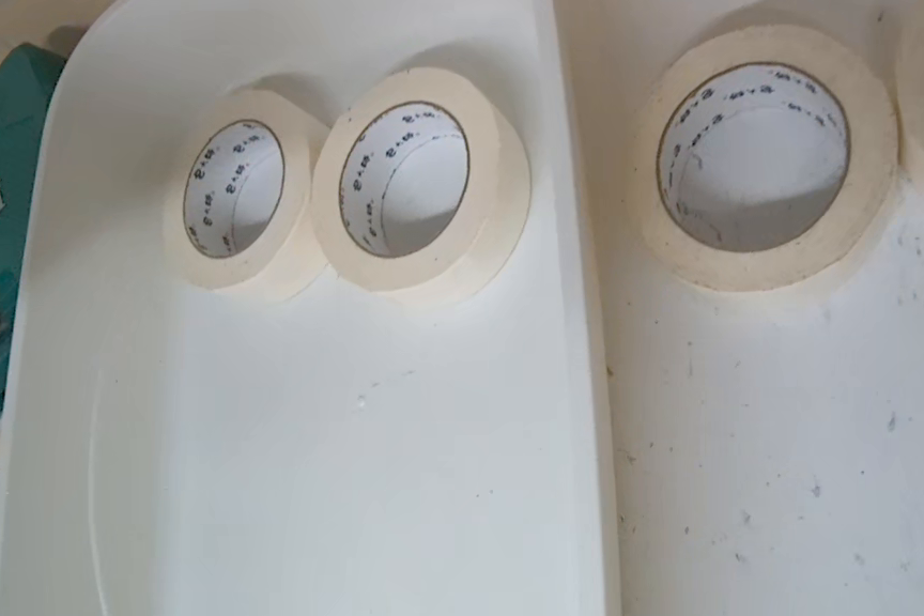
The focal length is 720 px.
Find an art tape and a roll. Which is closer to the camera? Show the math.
Art tape: pixel (769, 145), depth: about 34.0 cm
Roll: pixel (419, 164), depth: about 41.5 cm
Compare the depths: 34.0 < 41.5
Answer: art tape
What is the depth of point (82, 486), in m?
0.430
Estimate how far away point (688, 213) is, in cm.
34.7
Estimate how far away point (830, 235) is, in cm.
28.7
